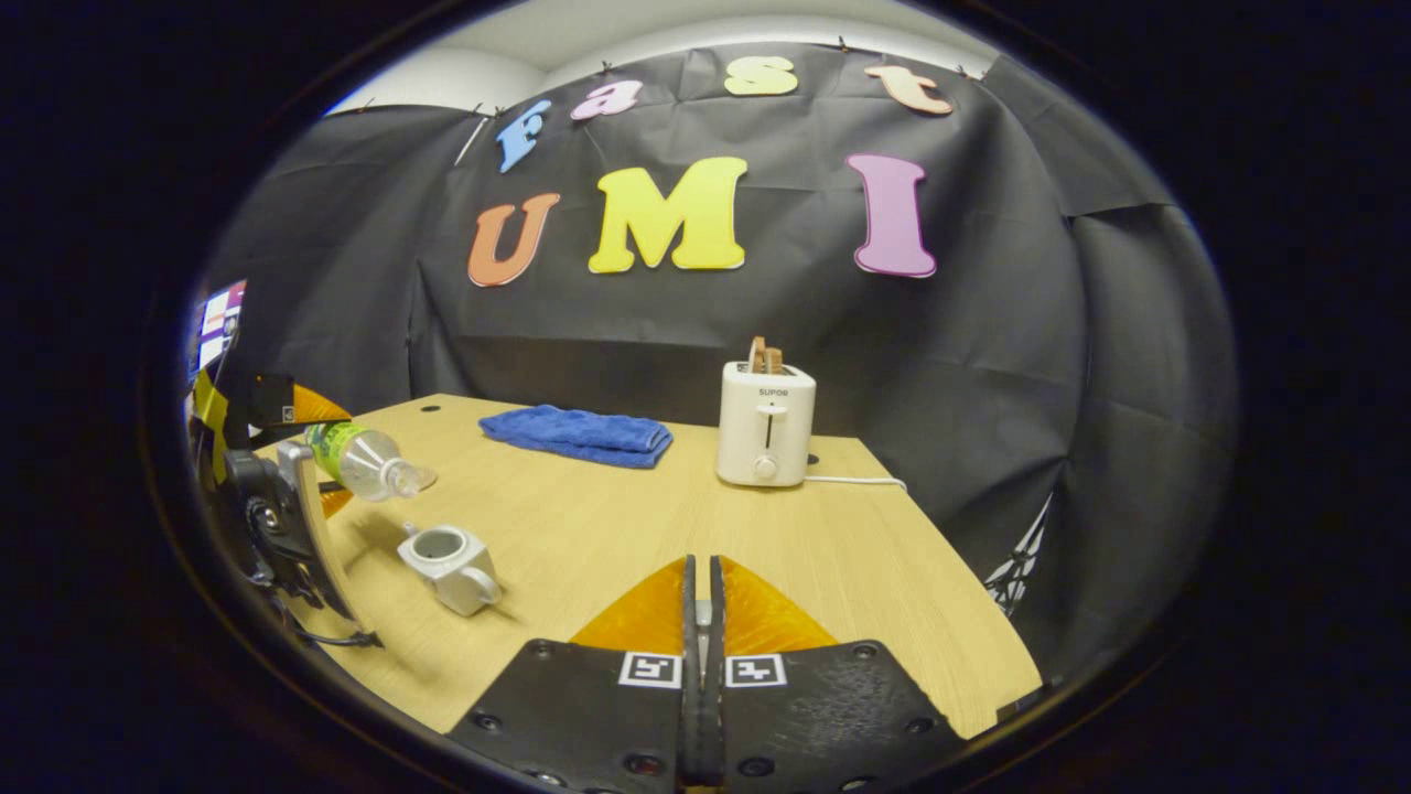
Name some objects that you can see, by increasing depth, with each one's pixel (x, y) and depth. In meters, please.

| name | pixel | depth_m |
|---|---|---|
| white mug | [458, 566] | 0.169 |
| white toaster | [765, 421] | 0.452 |
| pink letter | [893, 245] | 0.515 |
| blue towel | [582, 435] | 0.579 |
| yellow letter | [702, 201] | 0.624 |
| orange letter | [483, 269] | 0.788 |

